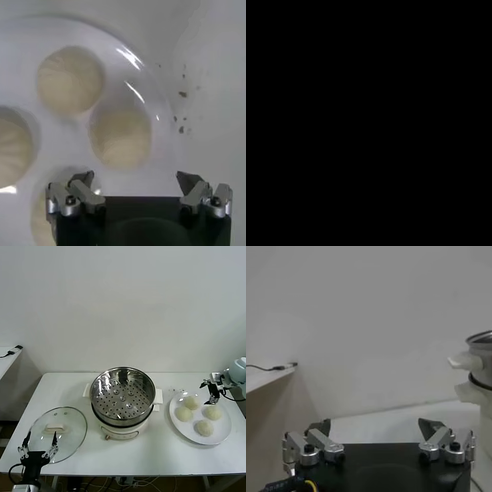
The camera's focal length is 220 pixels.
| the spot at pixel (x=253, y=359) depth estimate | 78 centimetres |
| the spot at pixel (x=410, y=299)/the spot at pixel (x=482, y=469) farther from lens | the spot at pixel (x=410, y=299) |
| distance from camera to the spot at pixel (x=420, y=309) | 67 centimetres |
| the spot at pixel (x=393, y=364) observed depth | 72 centimetres |
